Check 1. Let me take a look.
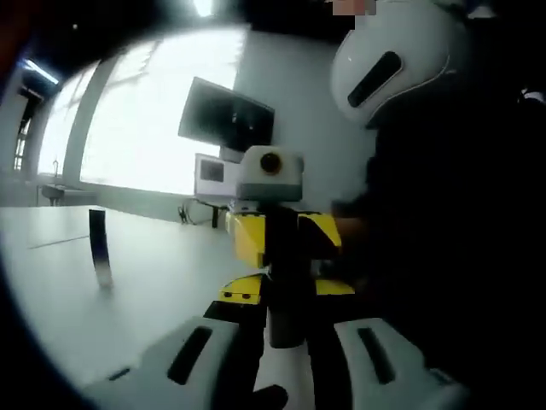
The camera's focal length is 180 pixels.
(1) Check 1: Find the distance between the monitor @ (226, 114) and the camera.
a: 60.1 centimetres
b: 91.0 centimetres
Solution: b: 91.0 centimetres
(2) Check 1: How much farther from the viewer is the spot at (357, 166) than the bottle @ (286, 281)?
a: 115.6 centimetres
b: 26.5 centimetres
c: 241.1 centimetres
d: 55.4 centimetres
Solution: a: 115.6 centimetres
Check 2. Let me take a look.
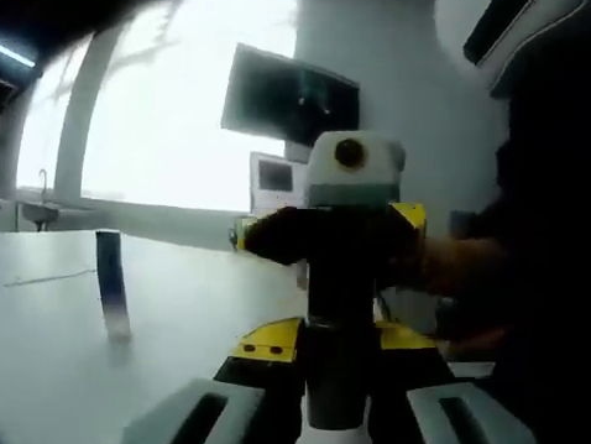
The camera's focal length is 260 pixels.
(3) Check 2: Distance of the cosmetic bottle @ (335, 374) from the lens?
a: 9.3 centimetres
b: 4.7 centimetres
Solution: a: 9.3 centimetres
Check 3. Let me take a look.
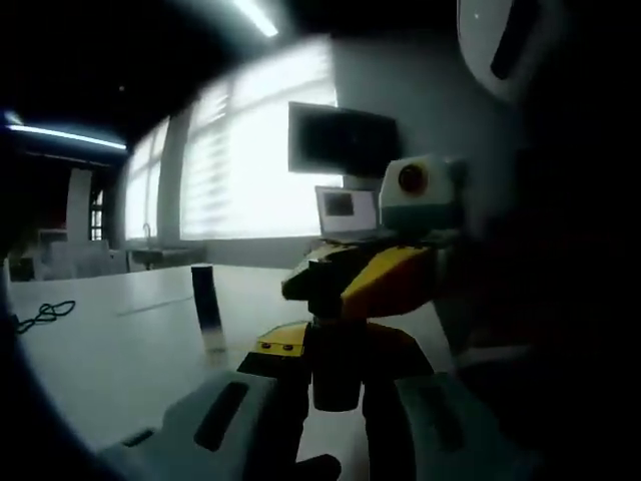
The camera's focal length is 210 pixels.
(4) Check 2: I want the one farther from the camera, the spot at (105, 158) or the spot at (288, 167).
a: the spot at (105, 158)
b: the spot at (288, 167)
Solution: a: the spot at (105, 158)
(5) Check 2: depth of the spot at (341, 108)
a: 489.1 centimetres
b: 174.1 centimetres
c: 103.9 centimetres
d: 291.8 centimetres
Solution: c: 103.9 centimetres
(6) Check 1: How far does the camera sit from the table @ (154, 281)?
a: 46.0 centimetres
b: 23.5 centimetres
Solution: b: 23.5 centimetres
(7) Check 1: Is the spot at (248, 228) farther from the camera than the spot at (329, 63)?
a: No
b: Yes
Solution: a: No
